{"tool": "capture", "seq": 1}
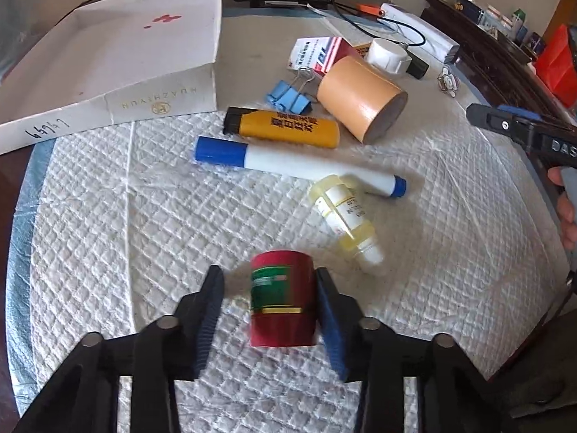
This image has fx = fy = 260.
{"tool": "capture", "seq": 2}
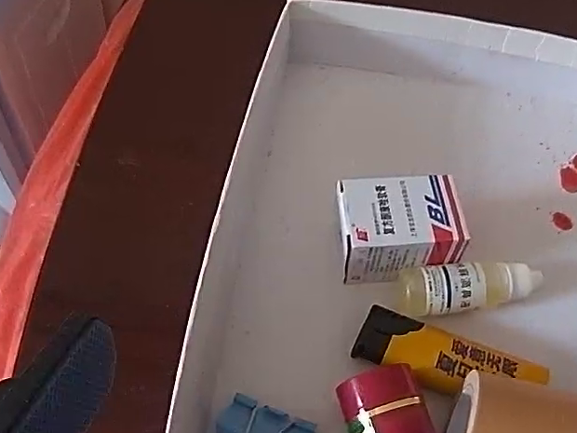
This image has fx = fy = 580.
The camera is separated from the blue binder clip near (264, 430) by nineteen centimetres.
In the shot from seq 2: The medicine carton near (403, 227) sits twenty-two centimetres from the camera.
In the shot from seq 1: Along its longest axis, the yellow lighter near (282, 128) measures seven centimetres.
